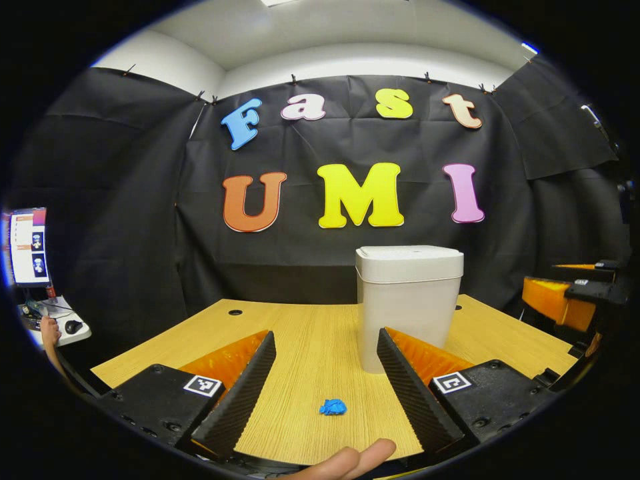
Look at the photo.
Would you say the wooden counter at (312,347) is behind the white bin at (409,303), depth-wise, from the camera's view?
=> Yep
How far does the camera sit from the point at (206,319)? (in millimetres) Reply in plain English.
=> The camera sees the point at (206,319) at a depth of 568 mm.
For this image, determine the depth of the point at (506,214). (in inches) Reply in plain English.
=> The camera sees the point at (506,214) at a depth of 26 in.
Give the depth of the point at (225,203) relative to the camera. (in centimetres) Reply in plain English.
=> From where the picture was taken, the point at (225,203) is about 83 cm away.
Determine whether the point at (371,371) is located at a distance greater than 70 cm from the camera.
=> Nope
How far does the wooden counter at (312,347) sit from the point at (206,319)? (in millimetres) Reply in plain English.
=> The point at (206,319) and the wooden counter at (312,347) sit about 366 mm from each other.
